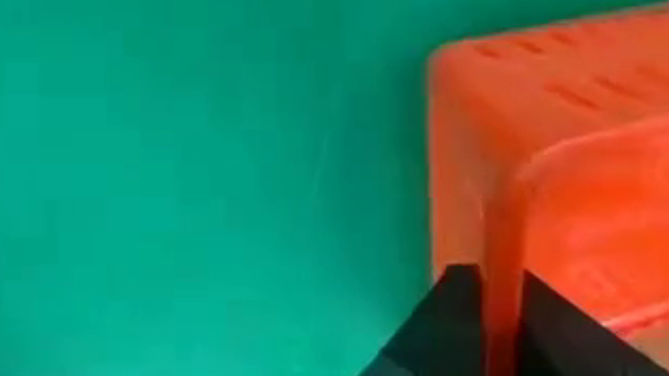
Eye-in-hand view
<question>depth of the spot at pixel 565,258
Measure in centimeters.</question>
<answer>14.5</answer>
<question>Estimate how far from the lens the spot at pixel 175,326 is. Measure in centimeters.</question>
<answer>14.8</answer>
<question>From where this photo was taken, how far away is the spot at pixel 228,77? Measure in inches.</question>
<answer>4.8</answer>
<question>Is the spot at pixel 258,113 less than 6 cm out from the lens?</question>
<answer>No</answer>
